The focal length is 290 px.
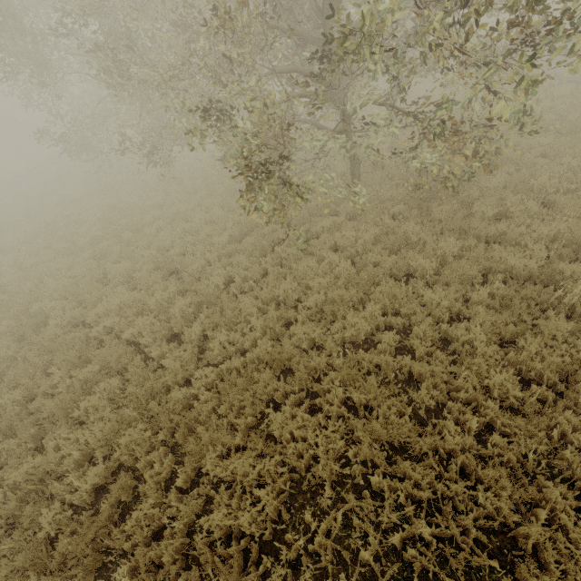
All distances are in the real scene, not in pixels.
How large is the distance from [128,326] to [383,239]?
705 cm

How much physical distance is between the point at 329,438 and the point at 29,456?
5627 millimetres

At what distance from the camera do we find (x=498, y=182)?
8.62m

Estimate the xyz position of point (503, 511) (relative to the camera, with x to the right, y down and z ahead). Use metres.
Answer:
(2.56, 2.66, 3.50)

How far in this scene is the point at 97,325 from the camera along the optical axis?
27.0 ft

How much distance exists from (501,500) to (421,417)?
4.54ft

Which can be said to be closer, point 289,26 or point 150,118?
point 289,26

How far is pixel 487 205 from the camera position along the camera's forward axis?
7.70 meters

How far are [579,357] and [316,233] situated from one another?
6464mm

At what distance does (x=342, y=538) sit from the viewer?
3.87 meters

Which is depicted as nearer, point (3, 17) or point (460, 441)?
point (460, 441)

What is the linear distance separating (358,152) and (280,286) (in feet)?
24.6

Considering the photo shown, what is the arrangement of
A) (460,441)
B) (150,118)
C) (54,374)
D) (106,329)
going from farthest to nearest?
(150,118) → (106,329) → (54,374) → (460,441)

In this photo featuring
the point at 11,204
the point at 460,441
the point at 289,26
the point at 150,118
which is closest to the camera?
the point at 460,441

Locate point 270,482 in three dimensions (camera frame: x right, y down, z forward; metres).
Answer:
(-0.30, 2.79, 4.22)

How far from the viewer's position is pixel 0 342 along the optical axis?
8.20 metres

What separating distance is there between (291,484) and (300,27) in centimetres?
993

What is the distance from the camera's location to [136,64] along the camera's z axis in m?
9.80

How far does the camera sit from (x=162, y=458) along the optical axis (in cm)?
495

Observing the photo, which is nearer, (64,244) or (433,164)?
(433,164)

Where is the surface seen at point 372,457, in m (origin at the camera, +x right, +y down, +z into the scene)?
(1.23, 2.49, 4.35)

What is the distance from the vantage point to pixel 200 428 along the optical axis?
4.75 meters

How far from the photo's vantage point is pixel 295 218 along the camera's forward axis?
370 inches
